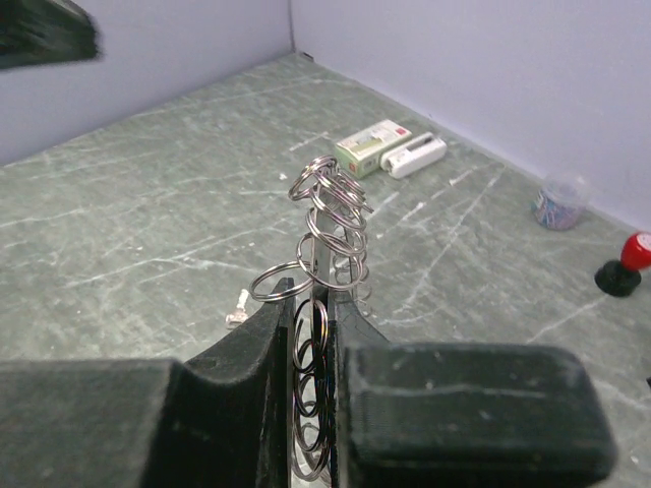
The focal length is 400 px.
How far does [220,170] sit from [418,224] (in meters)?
0.31

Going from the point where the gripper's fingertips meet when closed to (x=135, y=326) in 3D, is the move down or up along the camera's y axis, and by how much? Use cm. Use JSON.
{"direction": "down", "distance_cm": 7.8}

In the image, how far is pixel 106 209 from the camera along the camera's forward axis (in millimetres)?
560

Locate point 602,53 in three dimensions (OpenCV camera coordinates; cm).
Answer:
(31.9, -22.2, 46.8)

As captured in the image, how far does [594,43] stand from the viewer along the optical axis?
47.0 cm

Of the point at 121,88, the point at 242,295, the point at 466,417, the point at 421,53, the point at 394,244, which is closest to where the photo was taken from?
the point at 466,417

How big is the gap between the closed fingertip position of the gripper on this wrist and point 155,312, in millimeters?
365

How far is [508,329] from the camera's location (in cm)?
43.0

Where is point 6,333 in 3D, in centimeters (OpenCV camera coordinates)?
(-35.8, 10.2, 43.4)

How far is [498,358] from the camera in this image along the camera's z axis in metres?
0.03

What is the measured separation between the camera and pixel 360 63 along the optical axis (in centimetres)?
77.6

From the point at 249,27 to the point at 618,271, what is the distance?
0.77 meters

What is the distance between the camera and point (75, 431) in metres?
0.03

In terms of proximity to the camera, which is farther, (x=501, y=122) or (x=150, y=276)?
(x=501, y=122)

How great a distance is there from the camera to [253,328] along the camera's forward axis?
0.321 ft

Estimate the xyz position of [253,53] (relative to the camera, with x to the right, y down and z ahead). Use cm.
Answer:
(-16.9, -40.0, 84.6)

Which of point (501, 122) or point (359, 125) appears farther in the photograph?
point (359, 125)

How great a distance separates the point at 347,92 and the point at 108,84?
42.4 centimetres

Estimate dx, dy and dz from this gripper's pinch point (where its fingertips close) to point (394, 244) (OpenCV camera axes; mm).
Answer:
(81, -13, 362)

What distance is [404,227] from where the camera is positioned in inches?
20.89

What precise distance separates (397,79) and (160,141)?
16.96 inches

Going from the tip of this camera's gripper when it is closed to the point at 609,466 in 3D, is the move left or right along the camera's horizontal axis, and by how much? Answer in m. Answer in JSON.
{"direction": "right", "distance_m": 0.023}

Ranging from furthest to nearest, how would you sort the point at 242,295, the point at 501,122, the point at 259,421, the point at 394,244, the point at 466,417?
the point at 501,122, the point at 394,244, the point at 242,295, the point at 259,421, the point at 466,417

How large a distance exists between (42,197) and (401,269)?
526 mm

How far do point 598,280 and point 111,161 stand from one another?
0.71m

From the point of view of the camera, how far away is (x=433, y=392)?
0.105 ft

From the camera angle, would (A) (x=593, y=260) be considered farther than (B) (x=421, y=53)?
No
